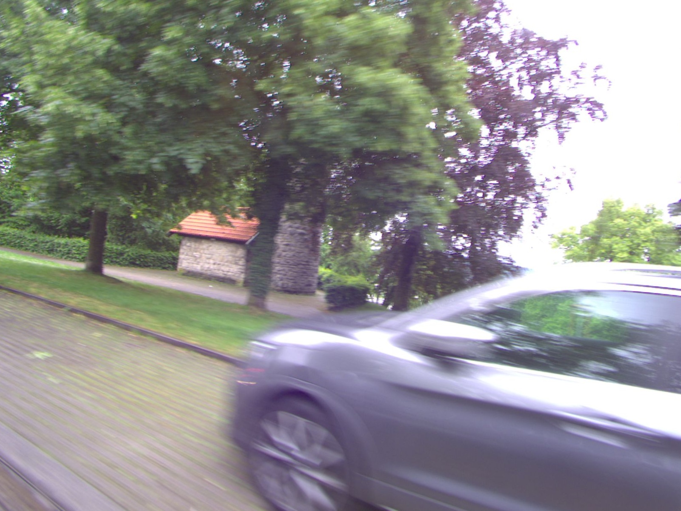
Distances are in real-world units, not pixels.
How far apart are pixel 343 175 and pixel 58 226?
23.7m

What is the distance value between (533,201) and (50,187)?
15497 millimetres

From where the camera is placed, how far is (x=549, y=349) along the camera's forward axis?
2953mm

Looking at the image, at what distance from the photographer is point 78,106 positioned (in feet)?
21.3

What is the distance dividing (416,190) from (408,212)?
703 millimetres

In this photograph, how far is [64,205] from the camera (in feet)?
24.0

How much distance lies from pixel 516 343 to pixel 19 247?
1401 inches

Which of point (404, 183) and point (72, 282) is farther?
point (72, 282)

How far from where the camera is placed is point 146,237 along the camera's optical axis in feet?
98.5

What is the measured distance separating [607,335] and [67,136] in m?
7.29

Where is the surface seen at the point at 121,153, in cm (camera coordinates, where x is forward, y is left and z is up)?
(731, 369, 166)

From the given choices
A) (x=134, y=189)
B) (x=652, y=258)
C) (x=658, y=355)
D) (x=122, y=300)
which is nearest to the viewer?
(x=658, y=355)

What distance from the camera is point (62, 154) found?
24.1 ft

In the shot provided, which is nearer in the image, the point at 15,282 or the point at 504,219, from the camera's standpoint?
the point at 15,282

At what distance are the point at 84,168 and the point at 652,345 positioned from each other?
815cm

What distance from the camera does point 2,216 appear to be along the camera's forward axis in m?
34.8

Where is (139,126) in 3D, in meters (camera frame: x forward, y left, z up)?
(7.72, 3.58, 2.22)

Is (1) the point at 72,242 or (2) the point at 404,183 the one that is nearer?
(2) the point at 404,183

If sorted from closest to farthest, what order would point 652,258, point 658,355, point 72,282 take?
point 658,355, point 72,282, point 652,258

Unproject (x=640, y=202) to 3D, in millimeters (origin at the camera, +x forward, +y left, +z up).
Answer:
(43211, -31612, 5305)

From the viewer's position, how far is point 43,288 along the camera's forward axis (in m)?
9.16

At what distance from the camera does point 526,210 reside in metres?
16.7

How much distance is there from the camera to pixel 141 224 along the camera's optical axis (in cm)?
2628
